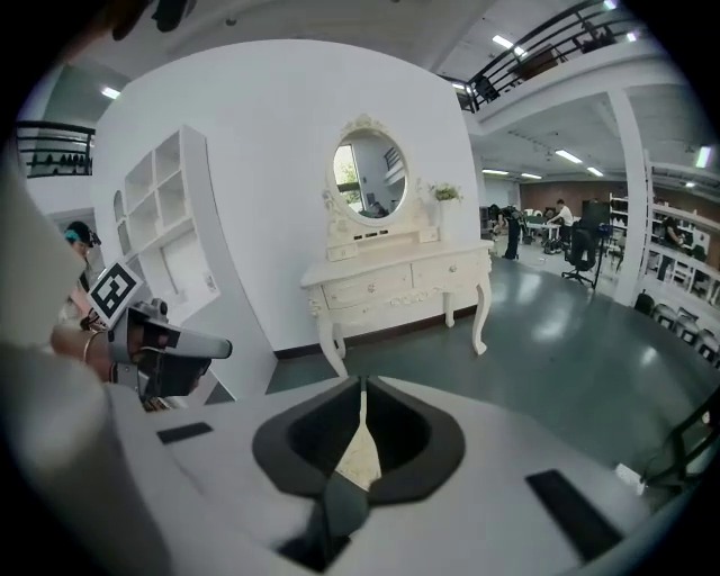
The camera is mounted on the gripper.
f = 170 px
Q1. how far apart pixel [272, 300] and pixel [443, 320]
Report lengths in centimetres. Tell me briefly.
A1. Approximately 138.8 cm.

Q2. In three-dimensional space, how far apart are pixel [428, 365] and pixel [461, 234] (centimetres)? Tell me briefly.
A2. approx 95.1 cm

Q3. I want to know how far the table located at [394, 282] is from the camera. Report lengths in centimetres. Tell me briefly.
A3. 73.6 cm, roughly.

